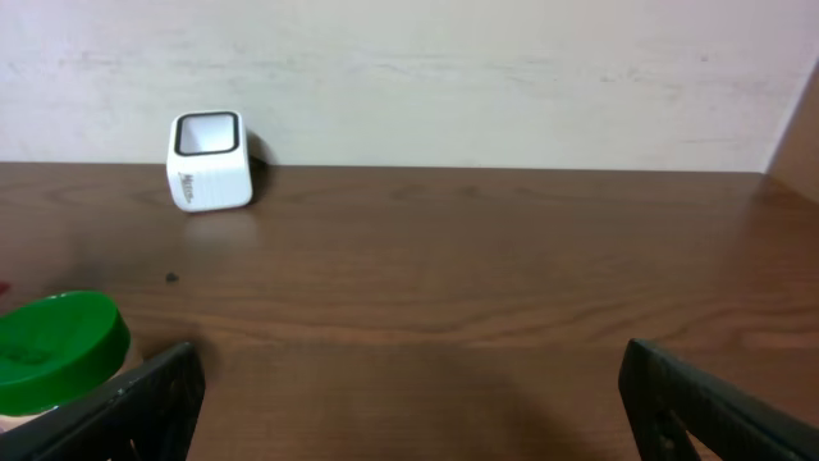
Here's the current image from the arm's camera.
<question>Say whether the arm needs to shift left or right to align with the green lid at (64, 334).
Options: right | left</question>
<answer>left</answer>
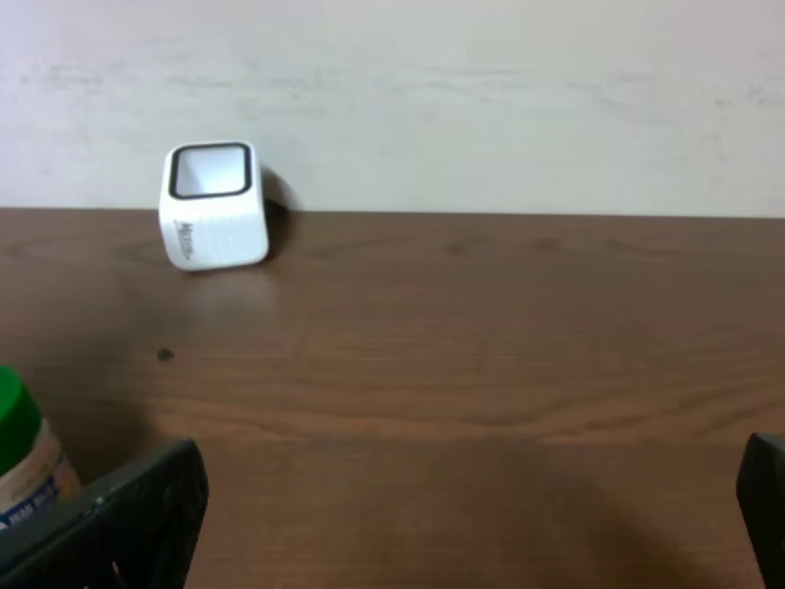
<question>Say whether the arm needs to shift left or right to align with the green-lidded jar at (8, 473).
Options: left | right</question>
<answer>left</answer>
